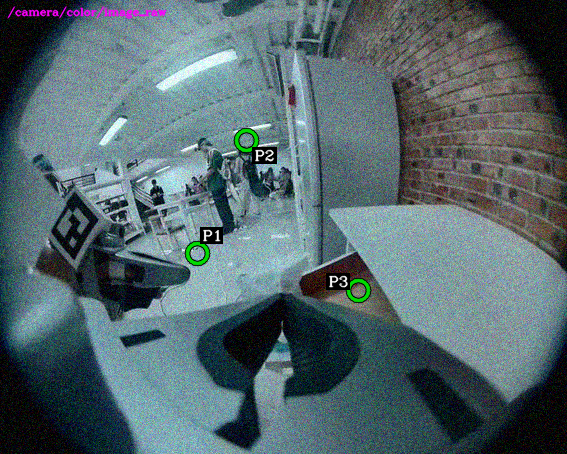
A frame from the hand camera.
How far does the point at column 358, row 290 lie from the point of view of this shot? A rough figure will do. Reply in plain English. It's roughly 38cm from the lens.
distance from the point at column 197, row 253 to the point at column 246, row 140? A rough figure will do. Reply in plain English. About 378cm apart.
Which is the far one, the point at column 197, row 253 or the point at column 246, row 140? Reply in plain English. The point at column 246, row 140 is farther.
